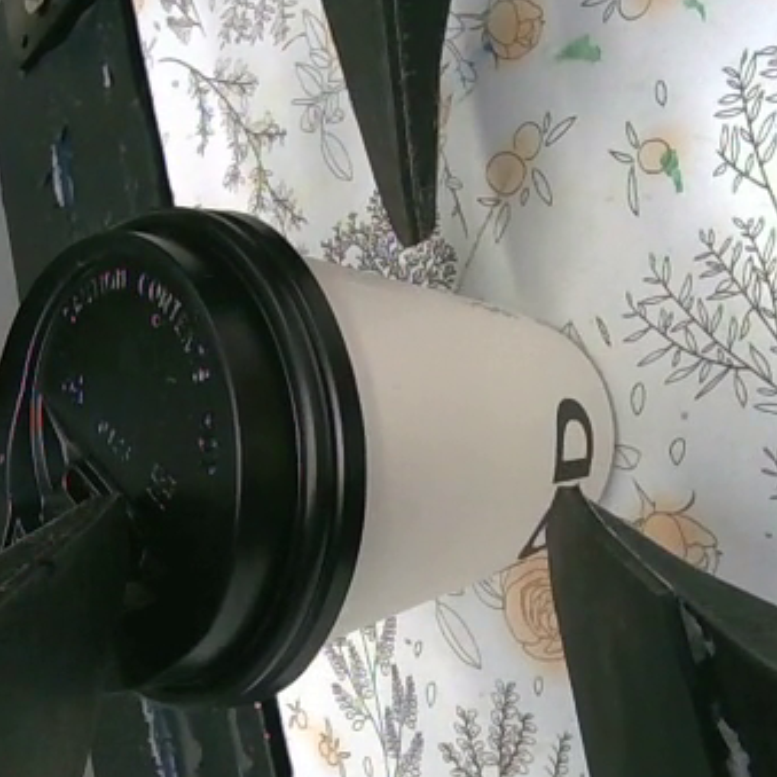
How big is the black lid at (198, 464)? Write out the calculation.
Actual size ≈ 8.0 cm
Endpoints: (198, 212), (198, 700)
Size in pixels = 700 - 212 = 488 px
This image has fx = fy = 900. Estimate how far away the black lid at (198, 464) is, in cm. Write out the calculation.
Depth = focal length · actual size / size in pixels = 900 · 8.0 / 488 = 14.8 cm
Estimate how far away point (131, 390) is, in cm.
14.8
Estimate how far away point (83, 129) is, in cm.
40.2
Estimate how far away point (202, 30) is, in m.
0.337
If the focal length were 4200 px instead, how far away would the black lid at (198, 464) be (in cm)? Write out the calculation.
Depth = focal length · actual size / size in pixels = 4200 · 8.0 / 488 = 68.9 cm
